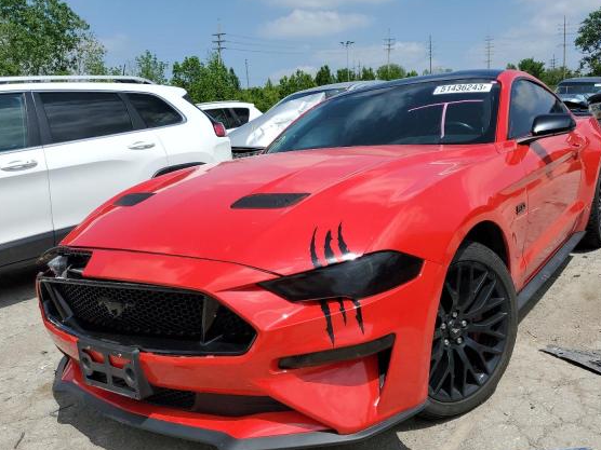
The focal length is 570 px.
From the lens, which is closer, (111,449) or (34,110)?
(111,449)

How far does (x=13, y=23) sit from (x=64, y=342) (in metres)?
59.2

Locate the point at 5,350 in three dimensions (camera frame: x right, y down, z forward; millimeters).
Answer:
(-1871, 797, 3647)

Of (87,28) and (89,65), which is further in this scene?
(87,28)

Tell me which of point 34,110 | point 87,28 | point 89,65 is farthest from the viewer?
point 87,28

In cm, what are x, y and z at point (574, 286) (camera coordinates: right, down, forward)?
(192, 43, 401)

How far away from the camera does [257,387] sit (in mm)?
1843

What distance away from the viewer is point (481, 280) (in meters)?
2.40

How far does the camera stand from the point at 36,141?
467 centimetres

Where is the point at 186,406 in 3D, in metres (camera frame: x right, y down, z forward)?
(-0.41, 0.65, 2.06)

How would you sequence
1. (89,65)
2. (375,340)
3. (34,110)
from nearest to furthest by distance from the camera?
1. (375,340)
2. (34,110)
3. (89,65)

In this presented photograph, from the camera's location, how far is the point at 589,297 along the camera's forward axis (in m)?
3.79

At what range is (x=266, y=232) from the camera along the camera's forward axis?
202 centimetres

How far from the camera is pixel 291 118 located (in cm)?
830

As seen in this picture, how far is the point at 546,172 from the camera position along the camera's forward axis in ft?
10.6

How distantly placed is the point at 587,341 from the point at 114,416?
2467mm

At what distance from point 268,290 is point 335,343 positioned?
27cm

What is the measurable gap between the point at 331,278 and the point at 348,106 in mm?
2096

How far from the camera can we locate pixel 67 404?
9.31 feet

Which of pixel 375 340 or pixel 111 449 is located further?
pixel 111 449

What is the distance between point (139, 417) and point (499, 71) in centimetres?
287

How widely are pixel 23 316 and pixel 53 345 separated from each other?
83 centimetres

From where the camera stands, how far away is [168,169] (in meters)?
5.41
